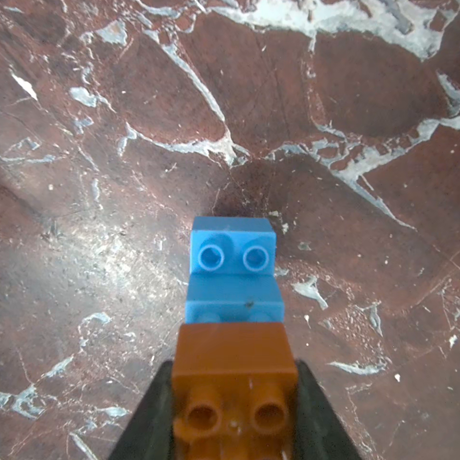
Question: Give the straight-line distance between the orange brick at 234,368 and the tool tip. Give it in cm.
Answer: 1.9cm.

